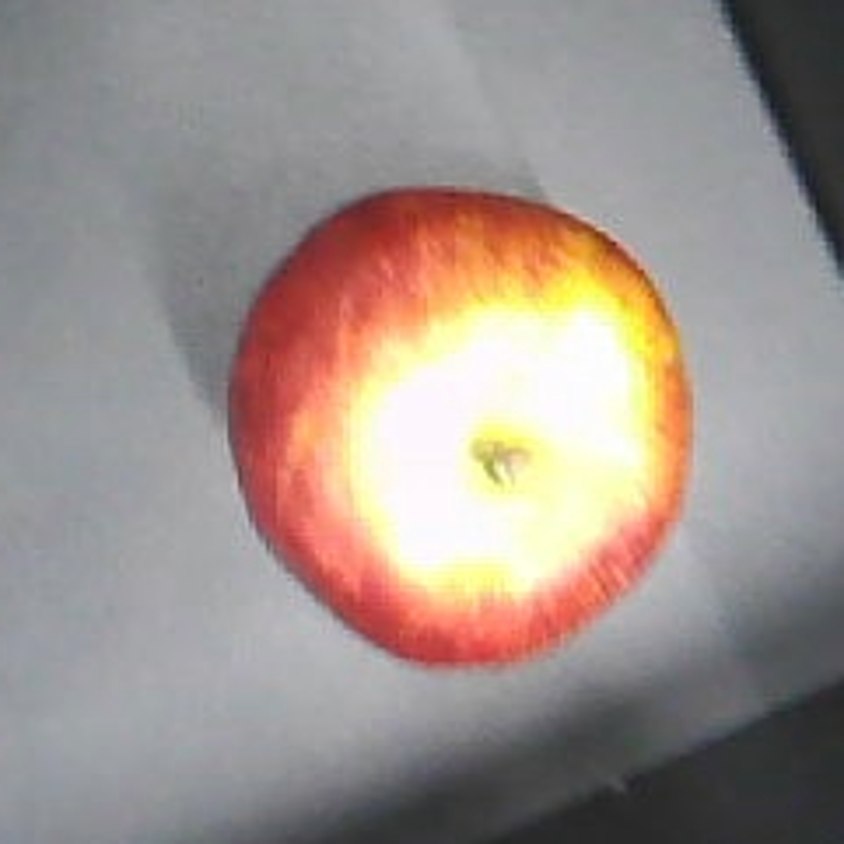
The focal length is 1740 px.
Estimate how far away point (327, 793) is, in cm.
32.3
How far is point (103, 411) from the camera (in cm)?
31.4
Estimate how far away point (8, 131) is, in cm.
30.8
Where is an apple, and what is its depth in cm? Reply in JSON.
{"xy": [457, 397], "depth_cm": 23.8}
